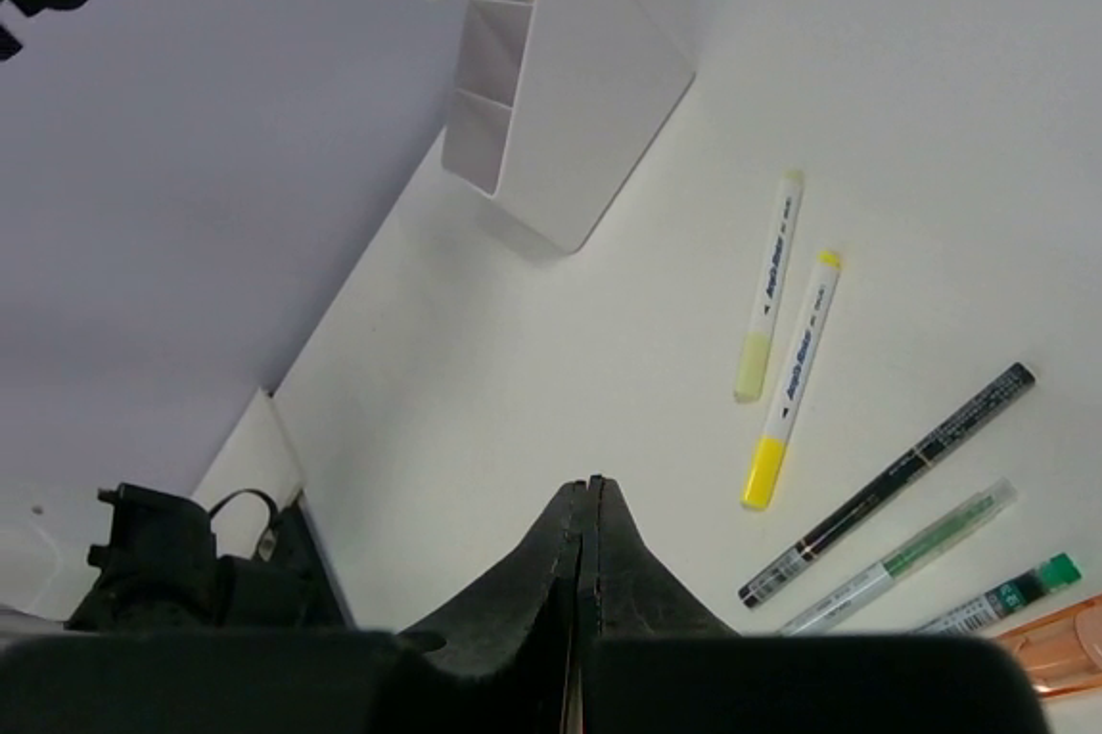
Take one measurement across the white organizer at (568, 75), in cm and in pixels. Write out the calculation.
Real span ≈ 13.7 cm
Edge pixels: (465, 19), (650, 143)
Span in pixels = √((650 - 465)² + (143 - 19)²) = 223 px
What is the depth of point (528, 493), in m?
0.431
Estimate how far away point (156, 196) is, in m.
0.629
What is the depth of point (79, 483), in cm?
71.3
